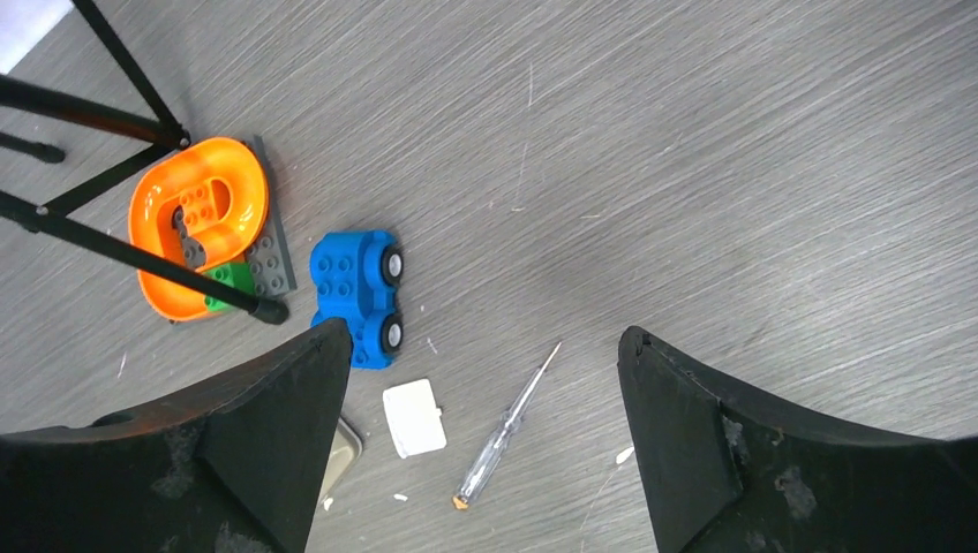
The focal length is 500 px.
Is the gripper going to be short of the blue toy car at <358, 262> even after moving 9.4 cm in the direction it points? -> yes
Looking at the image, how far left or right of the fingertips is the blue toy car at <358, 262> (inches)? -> left 3.3 in
